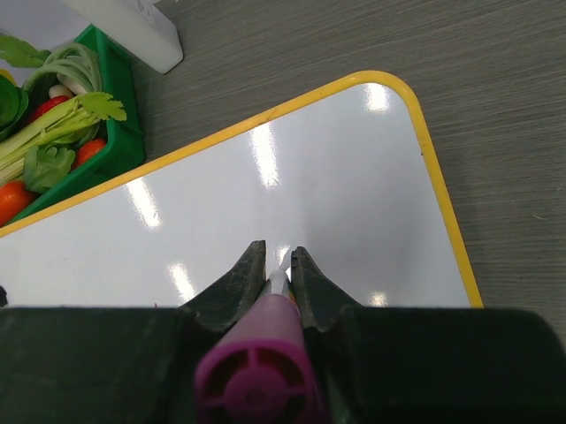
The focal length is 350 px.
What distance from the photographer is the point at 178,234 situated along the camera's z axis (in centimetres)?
20.9

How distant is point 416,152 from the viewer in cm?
16.7

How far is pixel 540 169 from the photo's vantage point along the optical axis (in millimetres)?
251

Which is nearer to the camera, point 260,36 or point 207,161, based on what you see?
point 207,161

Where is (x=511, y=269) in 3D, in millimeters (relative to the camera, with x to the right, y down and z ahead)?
(162, 42, 245)

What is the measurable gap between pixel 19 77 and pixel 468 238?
26.34 inches

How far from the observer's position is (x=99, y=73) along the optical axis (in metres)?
0.44

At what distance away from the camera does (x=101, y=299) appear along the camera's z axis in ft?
0.77

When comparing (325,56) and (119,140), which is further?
(119,140)

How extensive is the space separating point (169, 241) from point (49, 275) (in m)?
0.10

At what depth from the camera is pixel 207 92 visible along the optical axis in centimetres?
44.3

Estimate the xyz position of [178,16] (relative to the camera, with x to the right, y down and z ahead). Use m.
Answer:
(-0.158, -0.291, 0.511)

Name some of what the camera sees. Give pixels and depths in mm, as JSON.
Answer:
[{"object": "green tray", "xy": [118, 132], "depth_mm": 423}, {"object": "magenta marker", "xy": [258, 378], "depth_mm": 50}, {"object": "whiteboard", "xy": [354, 177], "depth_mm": 177}]

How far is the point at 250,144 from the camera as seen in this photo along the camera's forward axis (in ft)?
0.61

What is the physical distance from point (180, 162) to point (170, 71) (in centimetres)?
35.3

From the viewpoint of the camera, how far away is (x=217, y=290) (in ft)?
0.31

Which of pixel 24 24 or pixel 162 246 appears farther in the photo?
pixel 24 24

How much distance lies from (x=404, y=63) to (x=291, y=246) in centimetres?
23.2
